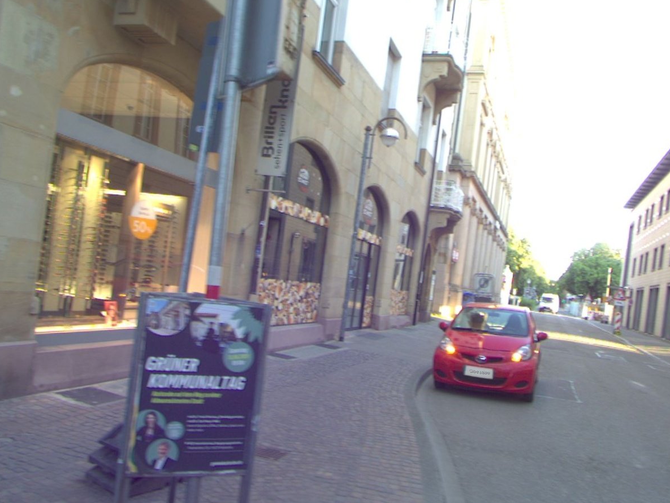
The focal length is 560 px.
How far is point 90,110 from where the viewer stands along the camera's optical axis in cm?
911

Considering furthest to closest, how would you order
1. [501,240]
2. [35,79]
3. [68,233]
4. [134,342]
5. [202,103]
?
[501,240] → [134,342] → [68,233] → [35,79] → [202,103]

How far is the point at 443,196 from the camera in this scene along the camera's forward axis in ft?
73.8

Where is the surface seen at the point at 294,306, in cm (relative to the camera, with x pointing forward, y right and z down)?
(1080, -78, 104)

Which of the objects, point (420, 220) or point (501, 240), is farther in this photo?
point (501, 240)

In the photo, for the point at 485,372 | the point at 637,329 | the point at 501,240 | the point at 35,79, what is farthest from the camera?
the point at 501,240

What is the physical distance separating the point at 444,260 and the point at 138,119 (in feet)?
66.9

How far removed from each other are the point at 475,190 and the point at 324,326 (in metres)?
21.0

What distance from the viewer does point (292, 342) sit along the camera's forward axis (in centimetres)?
1036

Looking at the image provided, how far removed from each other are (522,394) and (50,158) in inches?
274

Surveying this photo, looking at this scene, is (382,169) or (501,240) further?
(501,240)

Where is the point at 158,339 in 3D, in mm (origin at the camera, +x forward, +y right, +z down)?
(6957, -2186, 1052)

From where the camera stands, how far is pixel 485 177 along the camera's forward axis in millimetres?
35341

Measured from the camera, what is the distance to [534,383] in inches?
324

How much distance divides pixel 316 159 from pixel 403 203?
5885 mm

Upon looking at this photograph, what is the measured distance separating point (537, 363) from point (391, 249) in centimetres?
795

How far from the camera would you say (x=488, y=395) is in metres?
8.76

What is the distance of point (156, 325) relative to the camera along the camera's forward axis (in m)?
7.18

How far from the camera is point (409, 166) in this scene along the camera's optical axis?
16946 mm

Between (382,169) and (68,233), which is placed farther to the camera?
(382,169)

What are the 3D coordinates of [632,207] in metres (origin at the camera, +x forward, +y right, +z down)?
(54.31, 29.42, -4.15)

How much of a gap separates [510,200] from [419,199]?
3940 centimetres

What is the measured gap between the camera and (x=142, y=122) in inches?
358
